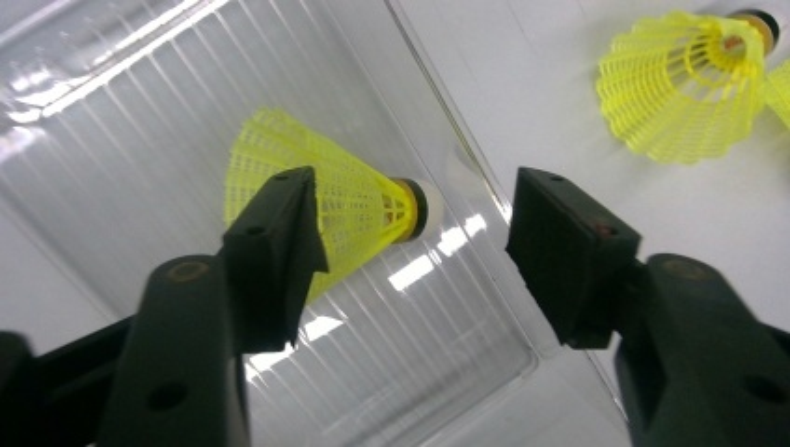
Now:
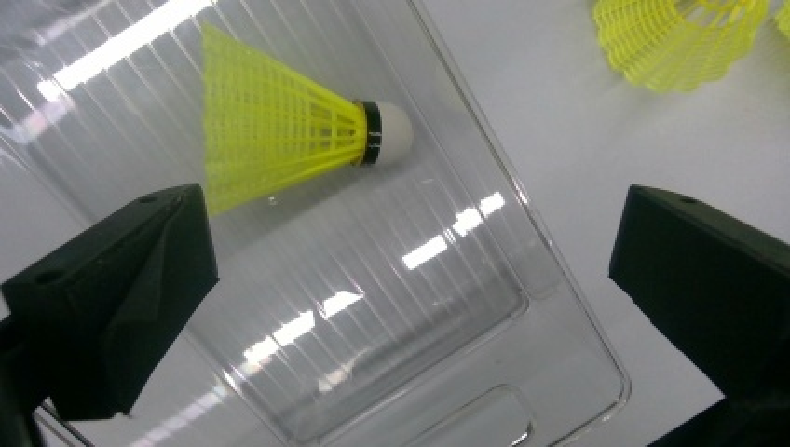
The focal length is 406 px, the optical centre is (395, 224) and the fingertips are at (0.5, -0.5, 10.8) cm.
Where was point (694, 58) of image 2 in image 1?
[691, 131]
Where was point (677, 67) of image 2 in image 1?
[676, 139]
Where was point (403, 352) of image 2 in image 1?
[414, 414]
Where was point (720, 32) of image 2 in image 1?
[714, 108]
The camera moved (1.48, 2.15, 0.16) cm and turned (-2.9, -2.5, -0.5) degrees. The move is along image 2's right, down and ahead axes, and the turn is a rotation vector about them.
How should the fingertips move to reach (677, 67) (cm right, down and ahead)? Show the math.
Match in image 1: (676, 139)
Lens distortion: small
With the camera's turn undone = (676, 139) rotated by (2.9, 2.5, 0.5) degrees = (708, 117)
Shift in y = 117 - 67 = 50 px
Pixels from centre = 117 - 224 = -107 px
Depth = (focal length * move down - pixels from centre * move ahead) / shift = (406 * 2.15 - (-107) * 0.16) / 50 = (872.9 - (-17.12)) / 50 = 890.02 / 50 = 17.8 cm
Right of the camera = (x - centre x) * depth / focal length = (677 - 395) * 17.8 / 406 = 12.4 cm
Down from the camera = (y - centre y) * depth / focal length = (67 - 224) * 17.8 / 406 = -6.9 cm
From the fingertips = (right, down, depth) - fingertips = (12.4, -6.9, 17.8) - (0.5, -0.5, 10.8) = (11.9, -6.4, 7.0) cm
Between the fingers? no
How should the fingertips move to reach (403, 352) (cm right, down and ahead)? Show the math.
Match in image 1: (414, 414)
Lens distortion: small
With the camera's turn undone = (414, 414) rotated by (2.9, 2.5, 0.5) degrees = (430, 390)
Shift in y = 390 - 352 = 38 px
Pixels from centre = 390 - 224 = 166 px
Depth = (focal length * move down - pixels from centre * move ahead) / shift = (406 * 2.15 - 166 * 0.16) / 38 = (872.9 - 26.56) / 38 = 846.34 / 38 = 22.3 cm
Right of the camera = (x - centre x) * depth / focal length = (403 - 395) * 22.3 / 406 = 0.4 cm
Down from the camera = (y - centre y) * depth / focal length = (352 - 224) * 22.3 / 406 = 7.0 cm
From the fingertips = (right, down, depth) - fingertips = (0.4, 7.0, 22.3) - (0.5, -0.5, 10.8) = (-0.1, 7.5, 11.5) cm
Between the fingers? no
